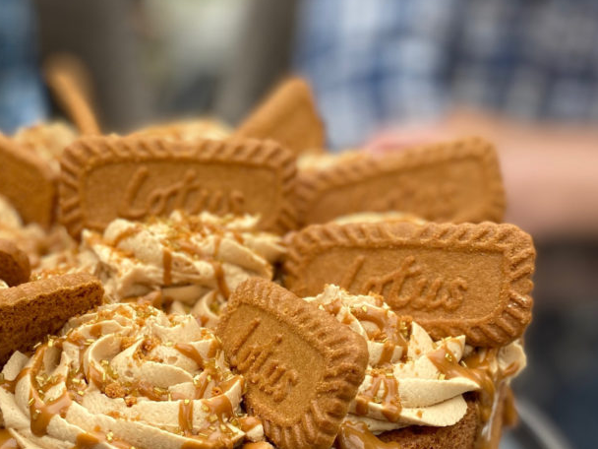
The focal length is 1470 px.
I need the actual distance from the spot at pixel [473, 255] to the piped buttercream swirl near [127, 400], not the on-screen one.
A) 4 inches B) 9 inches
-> A)
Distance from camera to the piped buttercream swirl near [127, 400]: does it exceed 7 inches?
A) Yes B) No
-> A)
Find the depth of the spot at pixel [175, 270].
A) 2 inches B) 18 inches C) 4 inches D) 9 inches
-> B)
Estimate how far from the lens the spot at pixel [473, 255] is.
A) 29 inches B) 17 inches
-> B)
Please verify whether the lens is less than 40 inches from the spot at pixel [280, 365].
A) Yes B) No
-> A)
